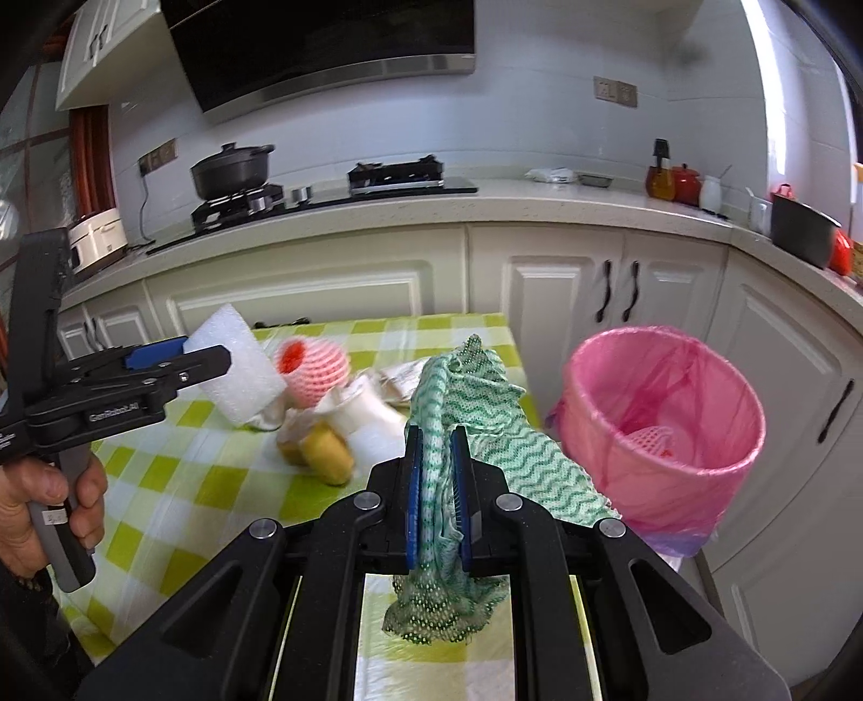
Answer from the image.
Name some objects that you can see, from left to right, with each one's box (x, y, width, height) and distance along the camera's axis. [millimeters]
black gas stove: [146, 155, 332, 100], 652 mm
black cooking pot: [190, 142, 85, 59], 624 mm
yellow potato: [299, 422, 55, 64], 277 mm
pink trash bin: [554, 327, 212, 229], 392 mm

